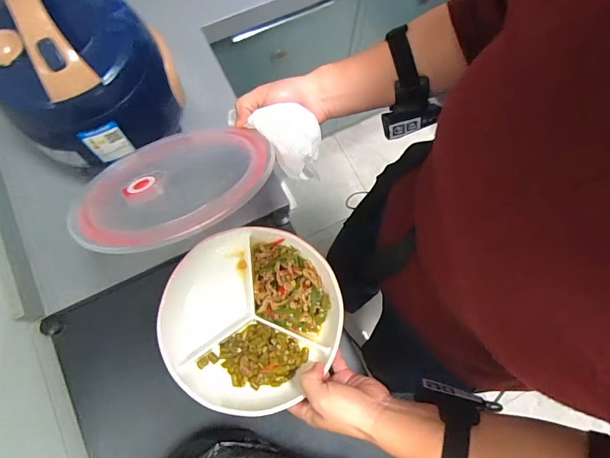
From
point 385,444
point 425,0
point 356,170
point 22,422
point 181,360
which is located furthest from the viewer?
point 356,170

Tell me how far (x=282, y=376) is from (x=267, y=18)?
63.9 cm

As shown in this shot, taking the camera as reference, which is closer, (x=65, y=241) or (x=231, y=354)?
(x=231, y=354)

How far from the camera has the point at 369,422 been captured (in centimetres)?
35.6

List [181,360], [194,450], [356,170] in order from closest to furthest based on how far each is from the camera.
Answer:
[181,360] < [194,450] < [356,170]

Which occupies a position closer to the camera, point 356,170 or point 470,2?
point 470,2

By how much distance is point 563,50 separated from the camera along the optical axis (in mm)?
196

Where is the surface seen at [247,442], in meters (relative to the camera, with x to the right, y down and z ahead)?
(-0.070, 0.259, 0.455)

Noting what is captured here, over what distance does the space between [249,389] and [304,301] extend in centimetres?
11.7

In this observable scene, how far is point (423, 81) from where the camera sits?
39.6cm

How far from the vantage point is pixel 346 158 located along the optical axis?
55.14 inches

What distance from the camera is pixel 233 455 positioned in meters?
0.43

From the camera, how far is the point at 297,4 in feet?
2.34

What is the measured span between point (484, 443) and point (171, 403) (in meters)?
0.44

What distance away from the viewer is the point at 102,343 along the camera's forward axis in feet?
1.83

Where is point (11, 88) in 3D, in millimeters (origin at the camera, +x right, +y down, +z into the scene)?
(-319, -153, 405)

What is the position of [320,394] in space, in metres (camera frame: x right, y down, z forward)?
(0.016, 0.164, 0.371)

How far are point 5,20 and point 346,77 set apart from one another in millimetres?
382

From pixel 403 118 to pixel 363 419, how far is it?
330 millimetres

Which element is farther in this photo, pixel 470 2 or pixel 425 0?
pixel 425 0

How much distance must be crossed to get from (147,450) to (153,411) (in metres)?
0.05

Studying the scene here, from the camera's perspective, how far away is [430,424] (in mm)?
348

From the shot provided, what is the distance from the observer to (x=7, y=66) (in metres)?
0.41
